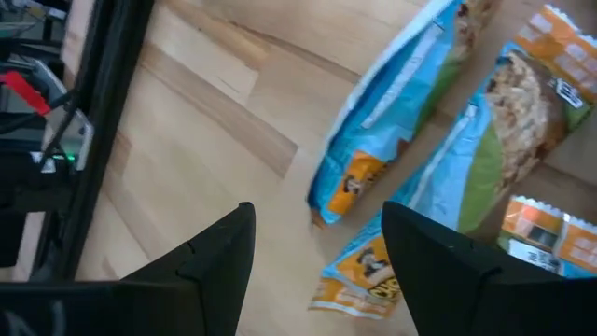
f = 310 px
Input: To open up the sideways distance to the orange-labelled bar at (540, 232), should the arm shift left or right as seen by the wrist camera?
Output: Left
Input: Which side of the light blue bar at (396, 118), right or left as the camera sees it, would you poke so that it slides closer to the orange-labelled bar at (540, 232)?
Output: Left
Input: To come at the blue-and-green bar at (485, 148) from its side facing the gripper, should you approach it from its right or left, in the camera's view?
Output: Left
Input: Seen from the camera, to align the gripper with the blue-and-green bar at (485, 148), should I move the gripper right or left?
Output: Right
